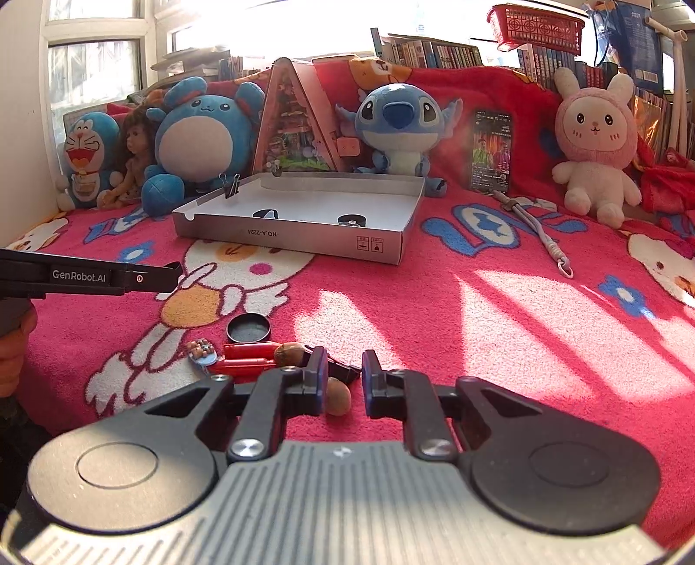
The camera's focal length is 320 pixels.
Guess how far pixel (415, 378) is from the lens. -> Around 9.2cm.
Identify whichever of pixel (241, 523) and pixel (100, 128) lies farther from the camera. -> Pixel (100, 128).
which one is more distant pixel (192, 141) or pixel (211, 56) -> Pixel (211, 56).
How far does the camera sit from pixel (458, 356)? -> Around 20.3cm.
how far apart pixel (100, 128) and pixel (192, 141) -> Around 30.4cm.
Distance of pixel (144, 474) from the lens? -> Around 4.2cm.
